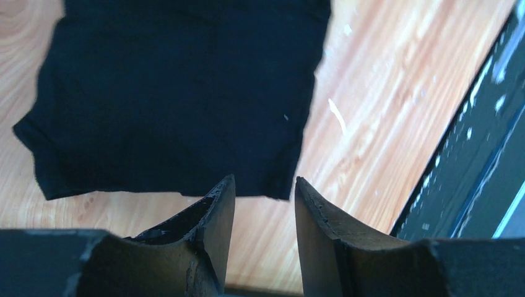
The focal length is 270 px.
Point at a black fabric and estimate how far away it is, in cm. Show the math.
Location: (170, 108)
Edges: (36, 99), (310, 99)
Span in the image = 310 - 36 = 274 px
Real span ≈ 18.8 cm
Distance = focal length · real span / span in the image = 270 · 18.8 / 274 = 18.5 cm
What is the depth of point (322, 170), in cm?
24.2
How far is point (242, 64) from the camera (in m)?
0.198
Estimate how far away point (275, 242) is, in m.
0.248
